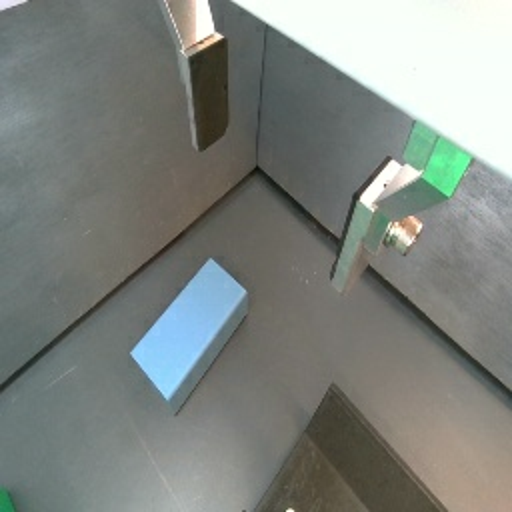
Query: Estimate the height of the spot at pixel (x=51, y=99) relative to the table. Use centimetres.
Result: 11.7
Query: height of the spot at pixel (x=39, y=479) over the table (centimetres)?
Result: 0.0
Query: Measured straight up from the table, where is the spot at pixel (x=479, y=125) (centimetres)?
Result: 24.5
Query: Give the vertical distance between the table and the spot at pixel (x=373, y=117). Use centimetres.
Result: 8.3
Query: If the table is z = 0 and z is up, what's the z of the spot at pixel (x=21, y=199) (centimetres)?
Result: 8.1
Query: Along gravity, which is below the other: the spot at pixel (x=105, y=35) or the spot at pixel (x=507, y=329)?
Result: spot at pixel (x=507, y=329)
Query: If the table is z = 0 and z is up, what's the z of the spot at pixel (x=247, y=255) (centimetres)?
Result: 0.0
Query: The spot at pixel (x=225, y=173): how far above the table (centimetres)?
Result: 2.1
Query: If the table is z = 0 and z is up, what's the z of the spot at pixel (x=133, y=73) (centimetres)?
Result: 10.9
